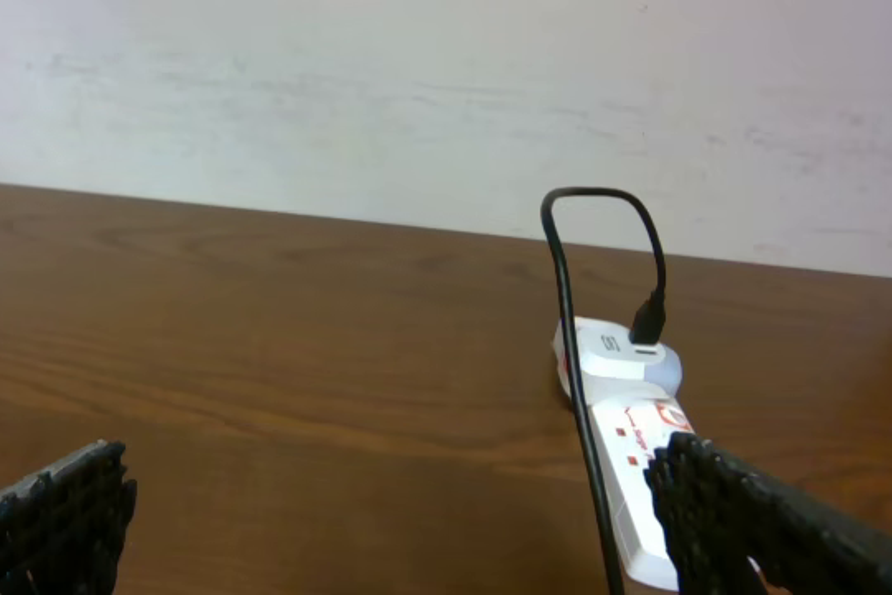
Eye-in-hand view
Which side edge of the image, left or right, would the black plug near (650,321) reach if pushed sideways along the longest route out? Answer: left
To bring the black plug near (650,321) to the middle of the view, should the image content be dragged left or right? Answer: left
Would shifting the gripper slightly leftward, as seen by the camera, bring it nearer to the white adapter near (631,372)? Answer: no
Because of the white adapter near (631,372), which side of the frame is the risky lane, left or right? Answer: right
